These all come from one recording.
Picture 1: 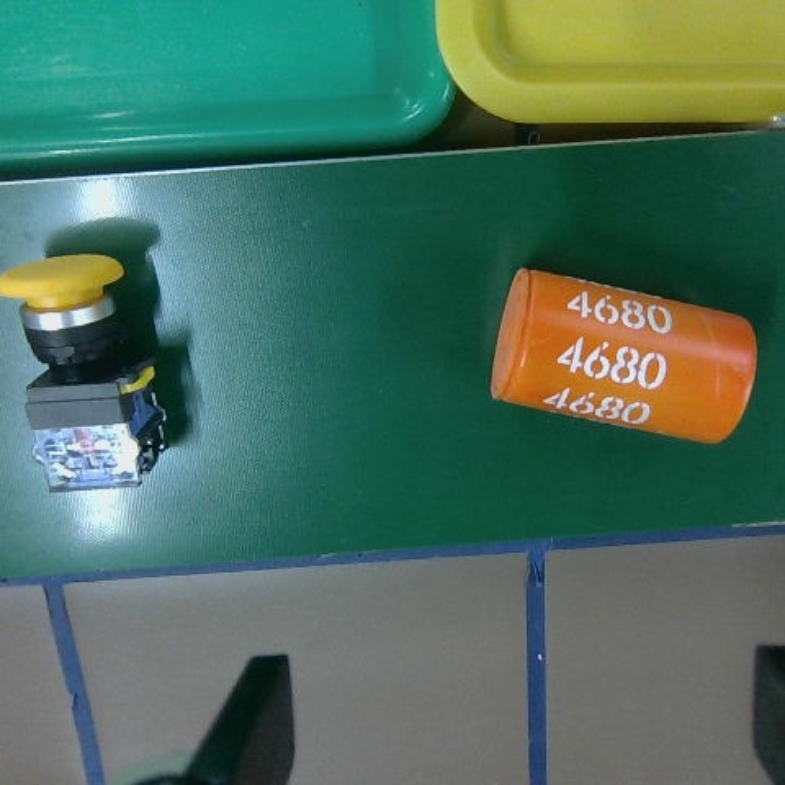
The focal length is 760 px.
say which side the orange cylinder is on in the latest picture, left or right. right
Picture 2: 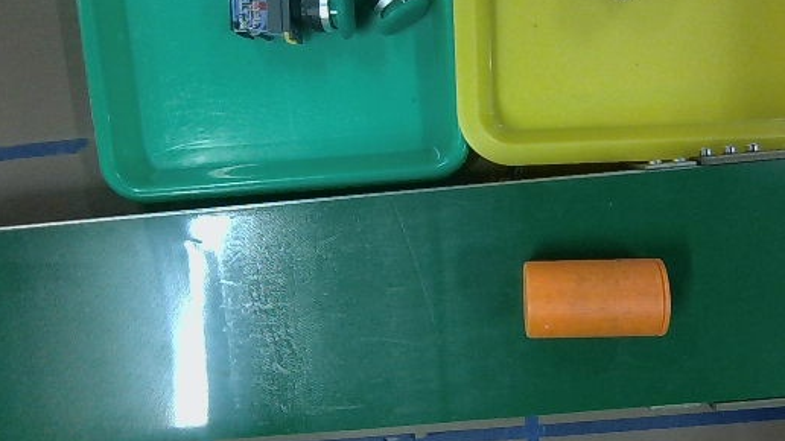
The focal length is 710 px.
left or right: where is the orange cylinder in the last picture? right
